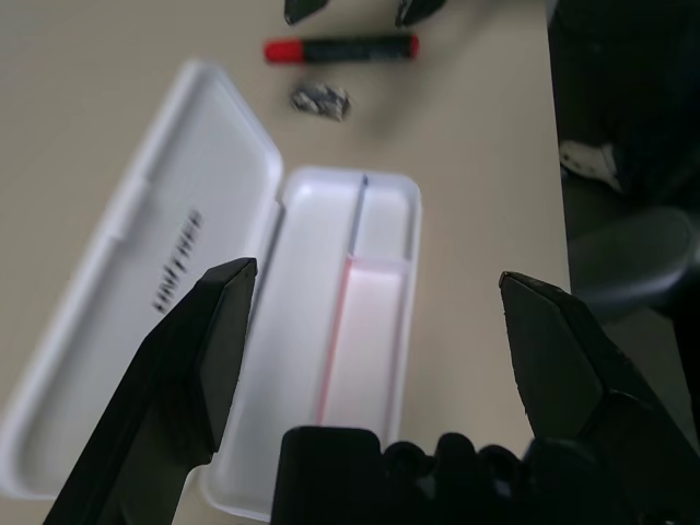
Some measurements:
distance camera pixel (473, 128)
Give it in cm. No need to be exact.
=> 31
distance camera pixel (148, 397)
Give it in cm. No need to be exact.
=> 7
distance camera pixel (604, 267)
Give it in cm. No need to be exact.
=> 39
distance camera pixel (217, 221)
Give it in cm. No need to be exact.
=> 22
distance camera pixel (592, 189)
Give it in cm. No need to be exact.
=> 135
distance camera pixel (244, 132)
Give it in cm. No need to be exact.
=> 24
